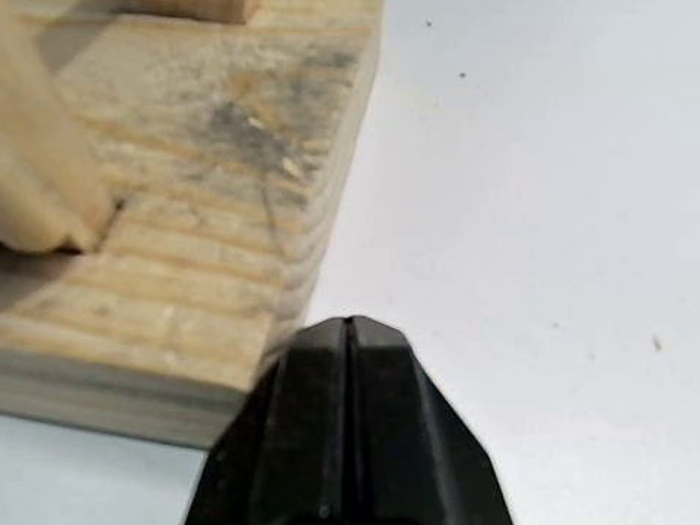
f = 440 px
Is the gap between the camera and the surface at (47, 306) smaller than 10 centimeters?
a. Yes
b. No
Answer:
a.
What's the distance from my viewpoint to the surface at (299, 231)?
a. 1 centimeter
b. 4 centimeters
c. 2 centimeters
d. 9 centimeters
Answer:
d.
What's the depth of the surface at (404, 168) in this frame?
a. 6 centimeters
b. 26 centimeters
c. 13 centimeters
d. 53 centimeters
Answer:
c.
What is the true 3D distance from the surface at (299, 231) to the surface at (531, 463)?
a. 6 centimeters
b. 12 centimeters
c. 3 centimeters
Answer:
a.
